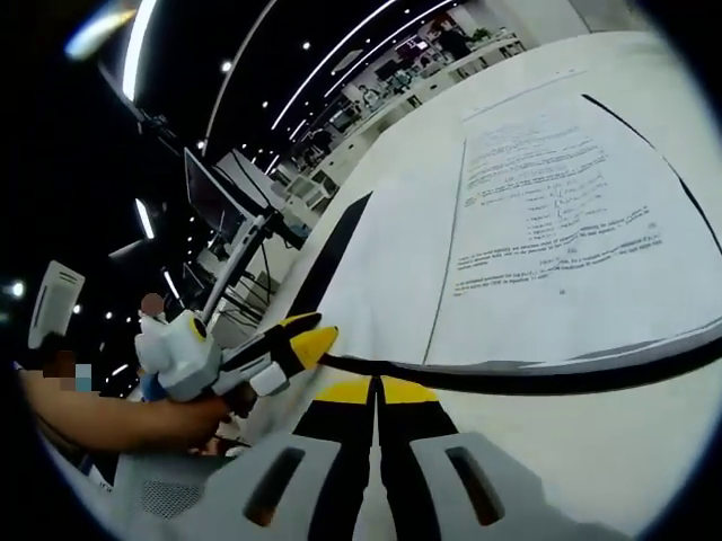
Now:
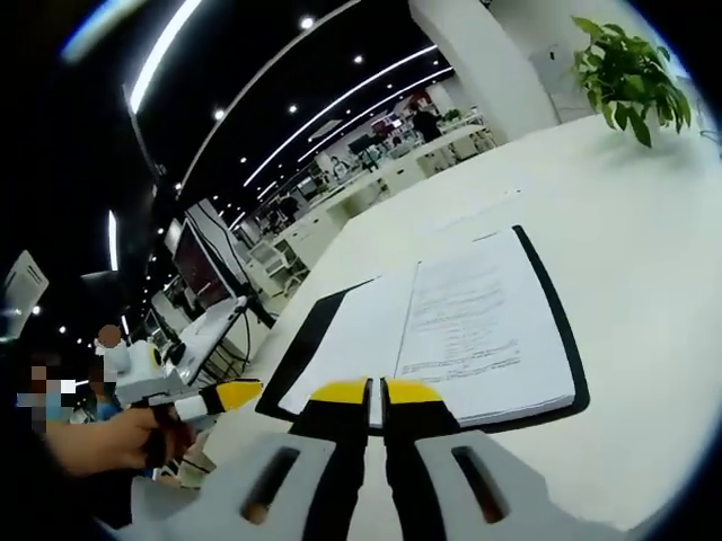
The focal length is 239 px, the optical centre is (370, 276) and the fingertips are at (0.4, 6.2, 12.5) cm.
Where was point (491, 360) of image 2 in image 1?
[612, 239]
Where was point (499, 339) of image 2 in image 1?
[616, 207]
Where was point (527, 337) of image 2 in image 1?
[657, 204]
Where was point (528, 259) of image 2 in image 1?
[616, 119]
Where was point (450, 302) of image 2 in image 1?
[522, 166]
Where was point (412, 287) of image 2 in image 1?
[461, 163]
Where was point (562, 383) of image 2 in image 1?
out of view
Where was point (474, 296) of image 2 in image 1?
[557, 156]
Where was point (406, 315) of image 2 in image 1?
[457, 191]
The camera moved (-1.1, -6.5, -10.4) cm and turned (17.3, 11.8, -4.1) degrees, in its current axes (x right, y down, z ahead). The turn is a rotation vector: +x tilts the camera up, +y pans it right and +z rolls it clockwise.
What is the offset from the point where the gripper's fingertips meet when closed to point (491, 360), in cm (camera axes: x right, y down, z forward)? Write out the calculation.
Match in image 1: (612, 239)
Lens distortion: too large to triangulate
Depth by eye ≈ 19.7 cm
Right of the camera ≈ 11.6 cm
Down from the camera ≈ 8.0 cm
From the fingertips = (right, down, depth) - fingertips = (11.6, 8.0, 19.7) - (0.4, 6.2, 12.5) = (11.2, 1.8, 7.2) cm
Between the fingers? no
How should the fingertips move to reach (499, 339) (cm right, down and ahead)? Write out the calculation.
Match in image 1: (616, 207)
Lens distortion: too large to triangulate
Depth by eye ≈ 20.9 cm
Right of the camera ≈ 13.0 cm
Down from the camera ≈ 6.4 cm
From the fingertips = (right, down, depth) - fingertips = (13.0, 6.4, 20.9) - (0.4, 6.2, 12.5) = (12.6, 0.2, 8.4) cm
Between the fingers? no
